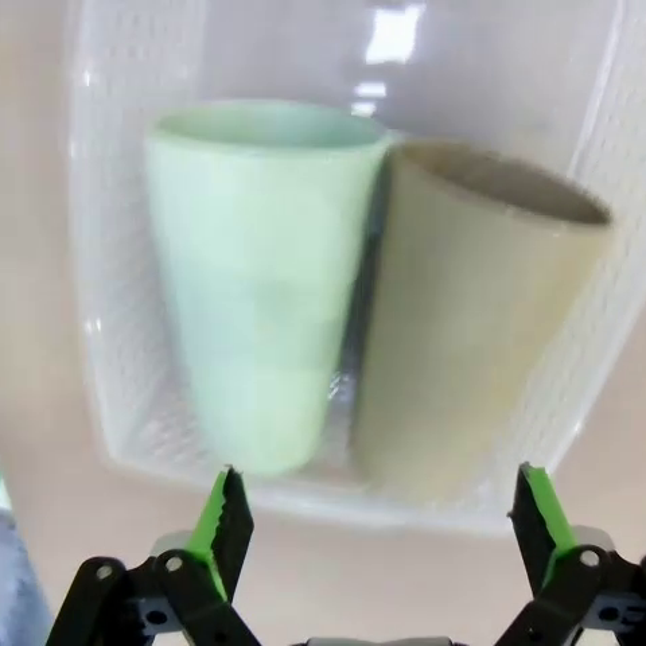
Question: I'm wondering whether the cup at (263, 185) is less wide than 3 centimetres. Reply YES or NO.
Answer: NO

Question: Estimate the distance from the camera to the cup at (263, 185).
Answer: 13.0 centimetres

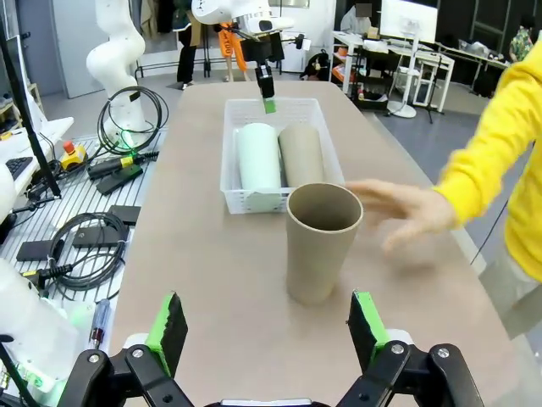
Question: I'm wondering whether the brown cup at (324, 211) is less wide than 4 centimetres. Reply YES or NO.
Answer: NO

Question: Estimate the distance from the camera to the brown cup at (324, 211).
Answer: 38.6 centimetres

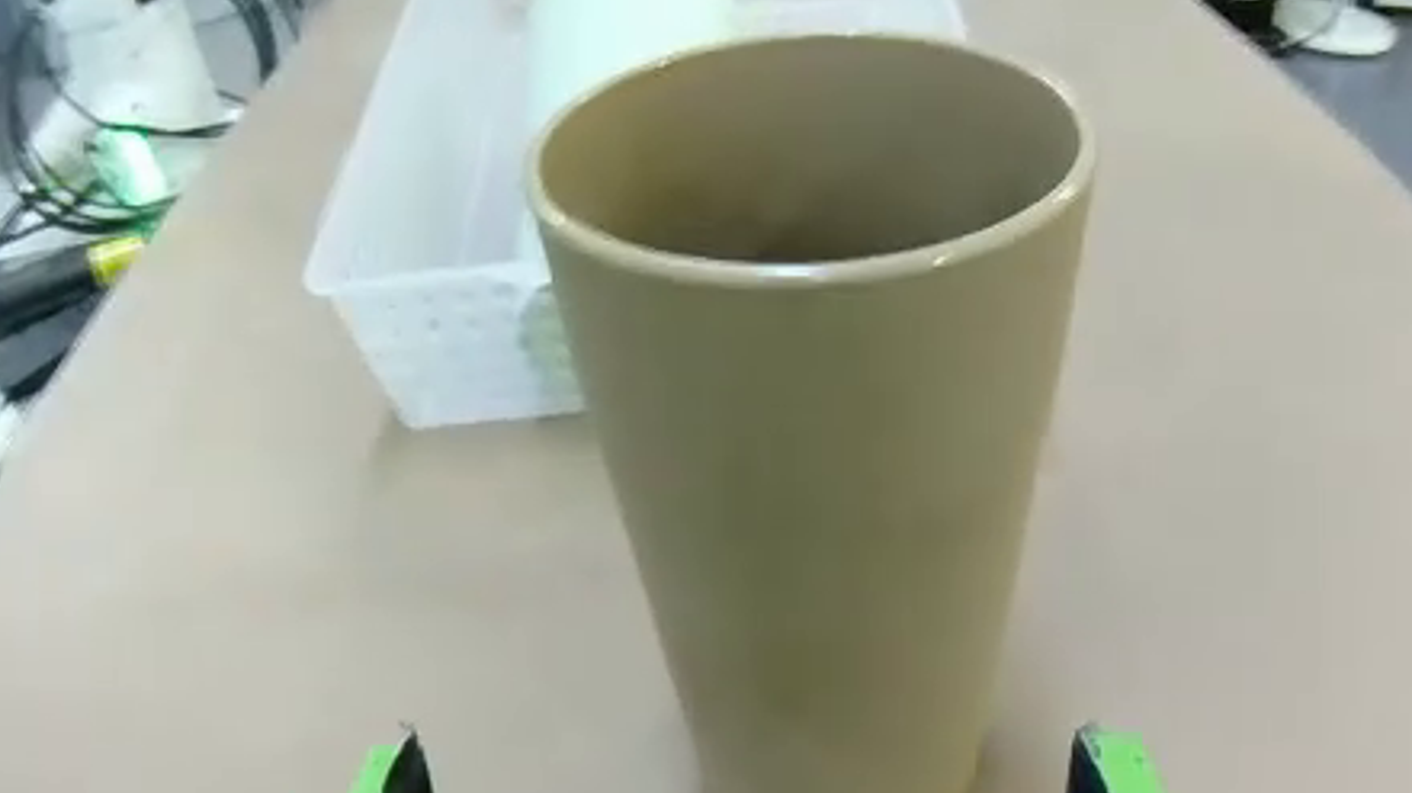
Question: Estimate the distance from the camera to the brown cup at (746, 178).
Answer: 20.9 centimetres

